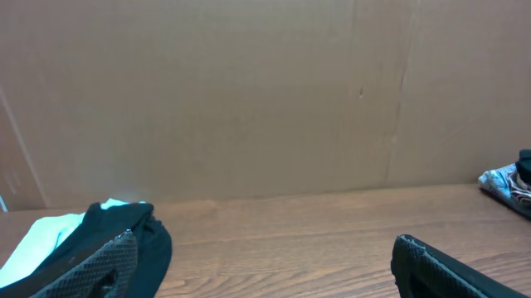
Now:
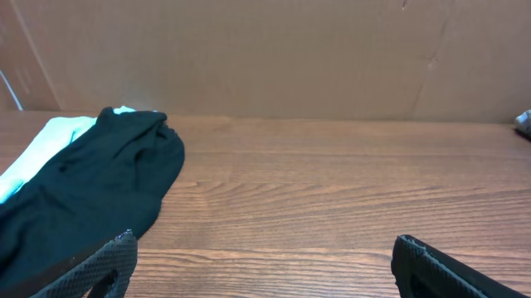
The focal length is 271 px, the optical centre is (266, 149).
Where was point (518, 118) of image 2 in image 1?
[480, 179]
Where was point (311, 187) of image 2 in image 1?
[297, 274]
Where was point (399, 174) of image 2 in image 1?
[380, 250]
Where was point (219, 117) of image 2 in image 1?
[205, 201]
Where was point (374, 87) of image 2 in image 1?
[347, 162]
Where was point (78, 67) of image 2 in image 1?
[68, 166]
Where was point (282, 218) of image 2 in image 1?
out of view
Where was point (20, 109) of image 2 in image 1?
[5, 211]
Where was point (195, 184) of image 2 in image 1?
[183, 282]
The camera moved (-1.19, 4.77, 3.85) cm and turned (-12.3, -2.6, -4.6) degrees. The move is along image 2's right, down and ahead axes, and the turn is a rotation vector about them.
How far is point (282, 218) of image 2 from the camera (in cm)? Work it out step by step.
Match in image 1: out of view, so can't triangulate
Depth ≈ 34.4 cm
